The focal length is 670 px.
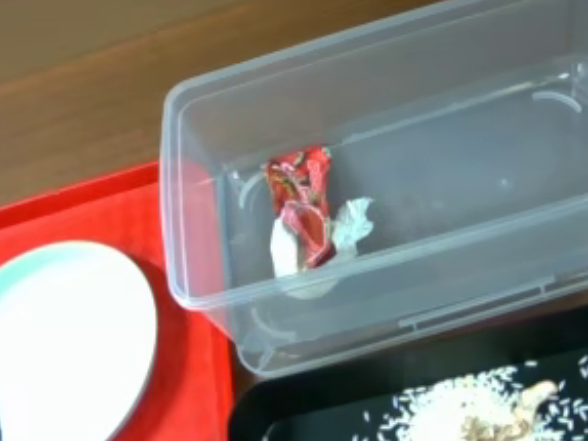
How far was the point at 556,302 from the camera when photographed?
419 mm

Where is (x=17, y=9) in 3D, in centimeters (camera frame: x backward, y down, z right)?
(-64.1, -20.6, -27.0)

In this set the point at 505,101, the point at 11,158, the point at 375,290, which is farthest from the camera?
the point at 11,158

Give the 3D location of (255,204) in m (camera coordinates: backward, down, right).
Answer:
(-0.516, -0.013, -0.030)

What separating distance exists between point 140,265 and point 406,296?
21.7 cm

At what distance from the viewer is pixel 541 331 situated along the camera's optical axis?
0.391 metres

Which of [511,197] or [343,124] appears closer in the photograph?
[511,197]

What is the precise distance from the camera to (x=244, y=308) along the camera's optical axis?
0.380 meters

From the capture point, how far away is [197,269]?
1.336 ft

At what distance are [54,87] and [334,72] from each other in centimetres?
34.0

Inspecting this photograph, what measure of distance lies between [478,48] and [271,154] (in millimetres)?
178

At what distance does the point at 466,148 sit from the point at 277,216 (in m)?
0.150

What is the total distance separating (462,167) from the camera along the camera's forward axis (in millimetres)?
488

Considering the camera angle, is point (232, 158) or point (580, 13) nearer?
point (580, 13)

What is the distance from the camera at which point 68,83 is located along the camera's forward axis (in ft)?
2.208

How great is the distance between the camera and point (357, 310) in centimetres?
41.0

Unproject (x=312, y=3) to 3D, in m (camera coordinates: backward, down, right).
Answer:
(-0.647, -0.216, 0.019)

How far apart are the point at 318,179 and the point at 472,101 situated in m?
0.138

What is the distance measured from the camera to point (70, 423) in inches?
18.05

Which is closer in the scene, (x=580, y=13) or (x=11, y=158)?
(x=580, y=13)

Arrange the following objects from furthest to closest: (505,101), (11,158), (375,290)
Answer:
(11,158) > (505,101) > (375,290)

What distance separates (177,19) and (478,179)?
372mm

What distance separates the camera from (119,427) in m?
0.433
